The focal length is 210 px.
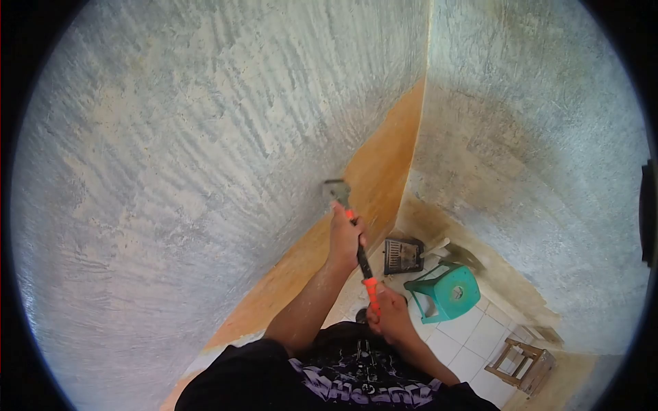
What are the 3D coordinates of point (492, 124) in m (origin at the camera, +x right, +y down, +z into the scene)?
(0.419, -0.234, 0.404)

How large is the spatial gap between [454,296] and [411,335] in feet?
2.537

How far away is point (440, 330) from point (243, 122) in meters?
1.656

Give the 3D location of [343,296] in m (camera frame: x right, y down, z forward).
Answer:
(0.068, 0.605, 1.452)

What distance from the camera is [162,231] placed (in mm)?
180

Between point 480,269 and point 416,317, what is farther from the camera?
point 416,317

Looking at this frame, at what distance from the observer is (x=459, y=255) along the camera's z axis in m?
1.086

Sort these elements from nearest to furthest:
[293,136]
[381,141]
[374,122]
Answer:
[293,136] < [374,122] < [381,141]

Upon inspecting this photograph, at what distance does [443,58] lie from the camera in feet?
1.174

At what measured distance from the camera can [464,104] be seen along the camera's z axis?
1.403 feet

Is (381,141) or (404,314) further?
(381,141)

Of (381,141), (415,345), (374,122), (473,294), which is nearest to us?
(415,345)

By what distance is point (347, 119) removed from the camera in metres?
0.335

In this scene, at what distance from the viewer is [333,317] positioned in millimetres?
1445

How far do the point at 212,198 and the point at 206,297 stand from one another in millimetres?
211

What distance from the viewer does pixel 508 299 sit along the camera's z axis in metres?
0.922

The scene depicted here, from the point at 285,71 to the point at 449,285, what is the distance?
110.5 centimetres

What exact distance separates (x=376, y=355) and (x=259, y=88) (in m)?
0.479

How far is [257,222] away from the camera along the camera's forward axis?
0.319m

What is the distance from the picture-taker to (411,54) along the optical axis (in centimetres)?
33.7

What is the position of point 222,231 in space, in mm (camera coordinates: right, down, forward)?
(-157, 26, 268)

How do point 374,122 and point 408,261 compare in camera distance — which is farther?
point 408,261

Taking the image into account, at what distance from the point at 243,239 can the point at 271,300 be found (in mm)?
334
